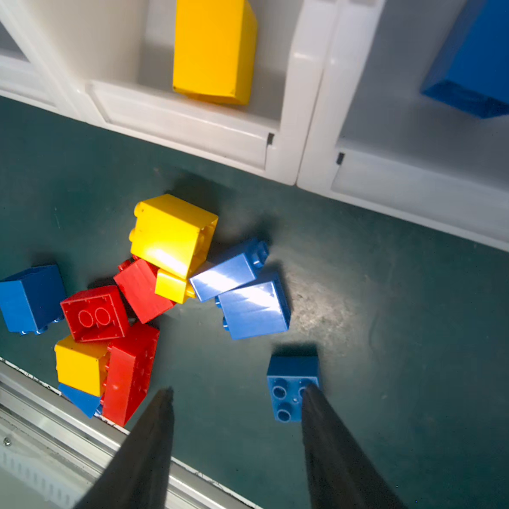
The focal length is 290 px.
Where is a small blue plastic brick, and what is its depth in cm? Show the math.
Position in the image: (30, 294)
Opposite edges: (22, 271), (45, 330)
Size in pixels = √((45 − 22)² + (330 − 271)²) = 63 px
True size ≈ 4.5 cm
Depth = focal length × true size ÷ size in pixels = 290 × 4.5 ÷ 63 = 20.7 cm
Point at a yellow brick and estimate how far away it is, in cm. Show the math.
Position in the image: (81, 359)
Opposite edges: (76, 389), (83, 342)
Size in pixels = √((83 − 76)² + (389 − 342)²) = 48 px
True size ≈ 3.4 cm
Depth = focal length × true size ÷ size in pixels = 290 × 3.4 ÷ 48 = 20.5 cm
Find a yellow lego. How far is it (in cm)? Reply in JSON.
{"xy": [216, 26], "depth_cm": 12.9}
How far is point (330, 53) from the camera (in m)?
0.083
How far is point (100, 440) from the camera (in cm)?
27.6
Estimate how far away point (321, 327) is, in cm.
18.6
